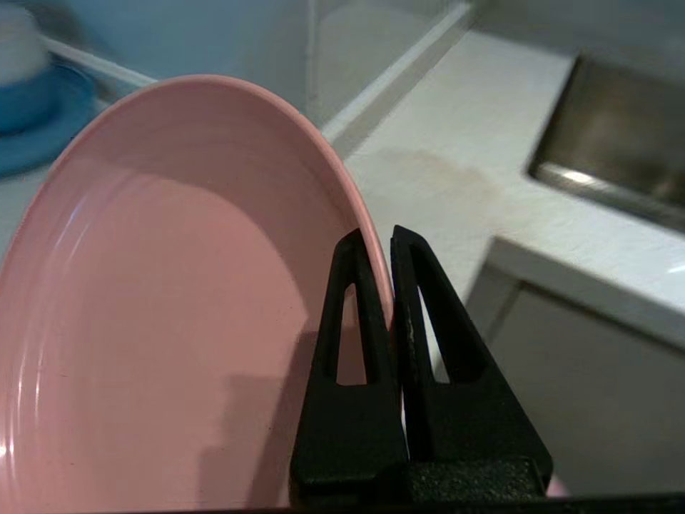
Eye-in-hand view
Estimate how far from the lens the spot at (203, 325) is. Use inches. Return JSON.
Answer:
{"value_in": 7.1}
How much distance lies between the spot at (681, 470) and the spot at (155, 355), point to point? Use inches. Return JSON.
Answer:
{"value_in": 25.1}
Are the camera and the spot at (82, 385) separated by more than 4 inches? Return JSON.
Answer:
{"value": true}
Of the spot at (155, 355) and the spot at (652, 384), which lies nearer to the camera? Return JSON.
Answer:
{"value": "spot at (155, 355)"}
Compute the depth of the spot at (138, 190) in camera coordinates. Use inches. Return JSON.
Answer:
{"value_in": 7.7}
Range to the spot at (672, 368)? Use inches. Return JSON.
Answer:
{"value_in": 18.4}
